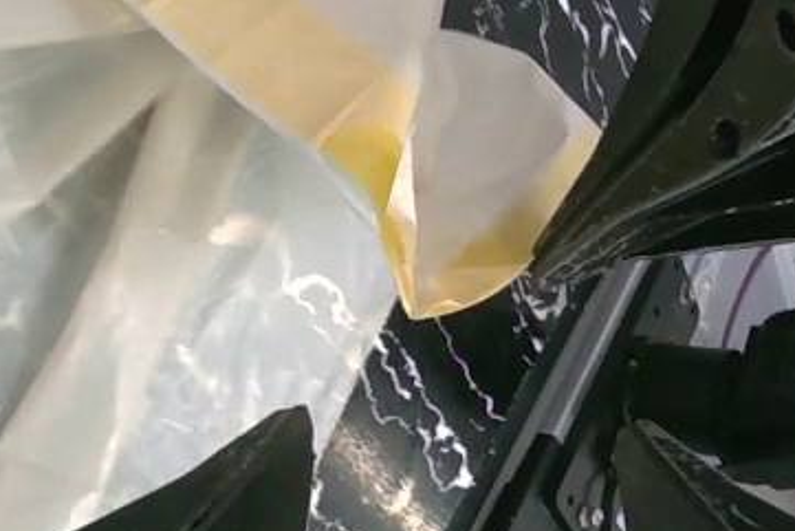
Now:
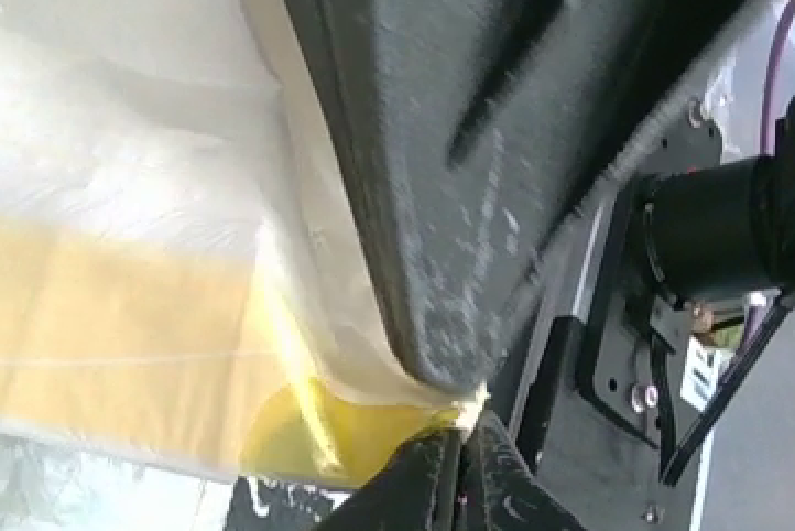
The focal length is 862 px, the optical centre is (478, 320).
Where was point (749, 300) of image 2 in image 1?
[694, 458]
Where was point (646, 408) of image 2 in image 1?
[589, 525]
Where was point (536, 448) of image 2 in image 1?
out of view
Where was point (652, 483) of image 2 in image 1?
out of view
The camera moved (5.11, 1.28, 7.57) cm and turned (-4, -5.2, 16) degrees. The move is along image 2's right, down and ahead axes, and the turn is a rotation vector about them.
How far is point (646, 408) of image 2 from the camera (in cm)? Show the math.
In image 1: (589, 525)
Lens distortion: small
Without the rotation = (589, 525) rotated by (4, 5.2, -16) degrees = (711, 417)
Parallax in x = 711 - 646 = 65 px
Pixels from centre = 711 - 478 = 233 px
Depth = (focal length * move right - pixels from centre * move ahead) / parallax = (862 * 5.11 - 233 * 7.57) / 65 = (4404.82 - 1763.81) / 65 = 2641.01 / 65 = 40.6 cm
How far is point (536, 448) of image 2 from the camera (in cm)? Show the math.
In image 1: out of view, so can't triangulate
Estimated depth ~ 35.4 cm
